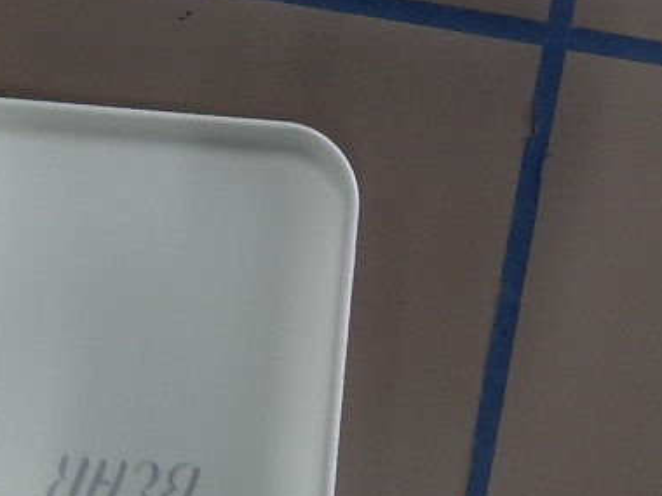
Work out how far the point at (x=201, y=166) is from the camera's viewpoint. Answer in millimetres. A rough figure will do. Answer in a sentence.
The distance from the camera to the point at (x=201, y=166) comes out to 351 mm.
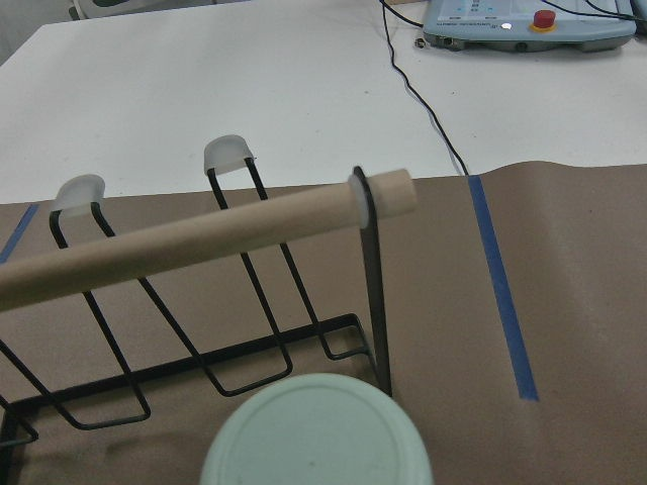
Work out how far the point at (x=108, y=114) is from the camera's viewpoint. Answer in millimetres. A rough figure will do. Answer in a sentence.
The distance from the camera to the point at (x=108, y=114) comes out to 741 mm.
